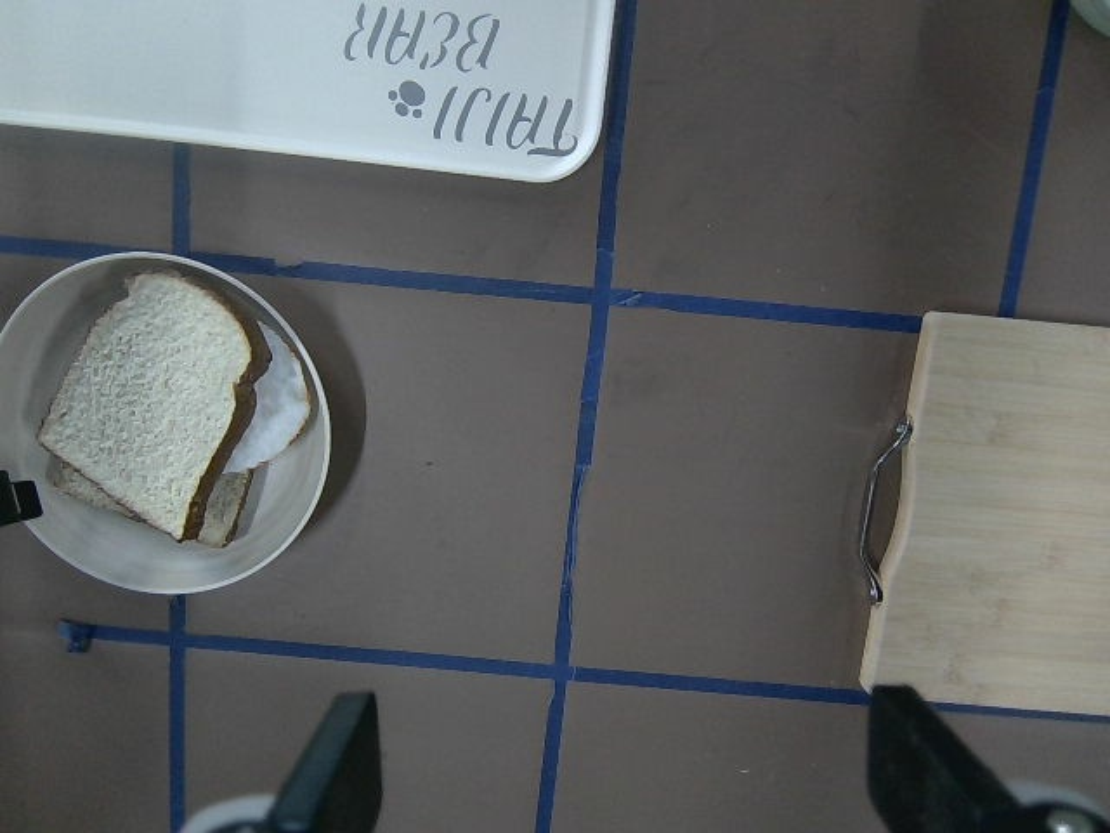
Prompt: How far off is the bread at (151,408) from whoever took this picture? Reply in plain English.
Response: The bread at (151,408) lies at roughly 17.2 inches from the camera.

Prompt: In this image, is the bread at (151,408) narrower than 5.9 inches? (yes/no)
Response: Yes.

